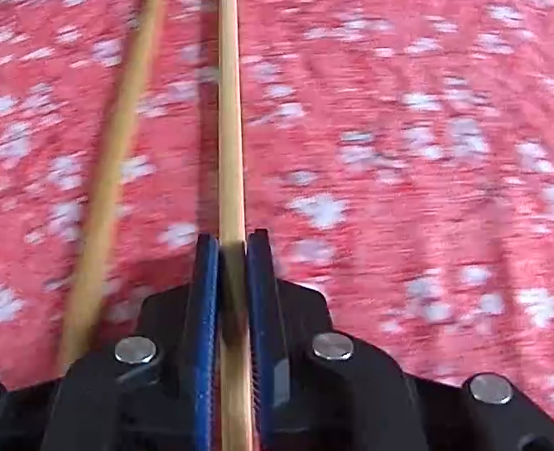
> I'd like to know which is nearer the camera: pixel x=46, y=241 or pixel x=302, y=366.
Pixel x=302, y=366.
> Tell me how far into the scene pixel x=416, y=93 sits, measured from the camera.
16.1 cm.
> camera distance: pixel x=369, y=70 less than pixel x=439, y=332?
No.
> From the camera, how far is pixel x=166, y=443?
7.2 cm.
> What is the true 3D distance from pixel x=416, y=93 to pixel x=302, y=366?
11.0 cm.
> What's the camera's distance to pixel x=54, y=294?
13.1 cm.
